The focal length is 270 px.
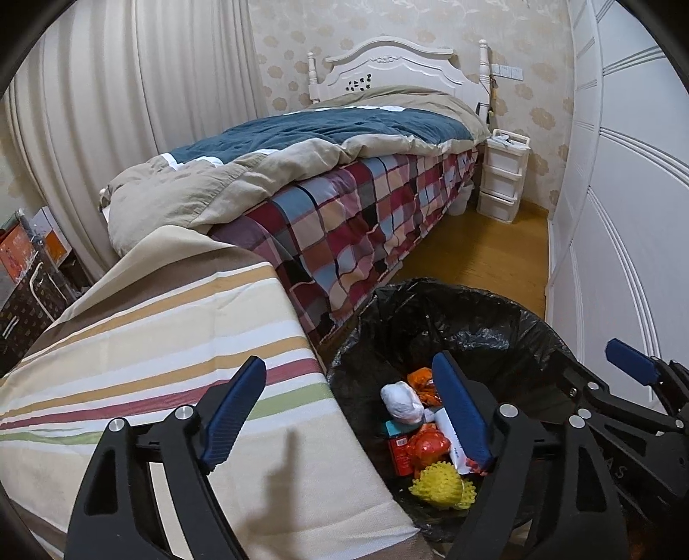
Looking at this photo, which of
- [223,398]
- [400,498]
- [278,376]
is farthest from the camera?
[400,498]

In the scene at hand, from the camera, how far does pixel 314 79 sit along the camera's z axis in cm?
185.2

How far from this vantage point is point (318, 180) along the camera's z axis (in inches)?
18.60

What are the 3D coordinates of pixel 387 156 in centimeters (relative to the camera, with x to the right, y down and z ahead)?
(11.0, -34.7, 62.4)

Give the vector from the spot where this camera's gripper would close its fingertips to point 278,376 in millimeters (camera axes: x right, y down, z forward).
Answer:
(-42, 20, 25)

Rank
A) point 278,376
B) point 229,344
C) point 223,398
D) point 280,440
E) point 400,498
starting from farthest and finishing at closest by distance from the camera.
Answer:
point 400,498
point 229,344
point 278,376
point 280,440
point 223,398

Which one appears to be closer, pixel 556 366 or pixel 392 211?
pixel 556 366

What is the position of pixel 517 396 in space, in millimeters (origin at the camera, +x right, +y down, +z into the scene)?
(202, 125, 244)

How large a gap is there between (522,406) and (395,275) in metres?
0.960

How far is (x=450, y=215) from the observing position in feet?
5.080

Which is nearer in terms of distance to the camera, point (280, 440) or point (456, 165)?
point (280, 440)

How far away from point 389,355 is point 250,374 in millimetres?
227

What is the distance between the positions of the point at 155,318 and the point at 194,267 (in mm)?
67

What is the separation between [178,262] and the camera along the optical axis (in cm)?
23.8

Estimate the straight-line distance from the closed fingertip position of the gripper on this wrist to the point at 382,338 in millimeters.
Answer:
168

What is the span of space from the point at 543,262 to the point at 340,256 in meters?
1.259

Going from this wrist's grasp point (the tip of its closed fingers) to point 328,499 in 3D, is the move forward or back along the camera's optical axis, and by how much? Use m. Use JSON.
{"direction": "back", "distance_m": 0.031}

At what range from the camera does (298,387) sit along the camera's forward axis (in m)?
0.149

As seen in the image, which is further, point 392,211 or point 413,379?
point 392,211

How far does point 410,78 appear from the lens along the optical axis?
4.720 ft

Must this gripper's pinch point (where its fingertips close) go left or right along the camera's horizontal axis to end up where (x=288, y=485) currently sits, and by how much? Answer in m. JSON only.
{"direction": "left", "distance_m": 0.029}

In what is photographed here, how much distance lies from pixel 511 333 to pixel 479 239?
1.263m

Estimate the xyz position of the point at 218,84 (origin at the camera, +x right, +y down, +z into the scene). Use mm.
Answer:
(-1006, -1622, 1432)

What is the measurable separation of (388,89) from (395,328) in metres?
1.854

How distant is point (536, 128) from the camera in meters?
1.186

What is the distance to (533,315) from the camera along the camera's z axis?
9.92 inches

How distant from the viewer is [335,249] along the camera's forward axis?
541 mm
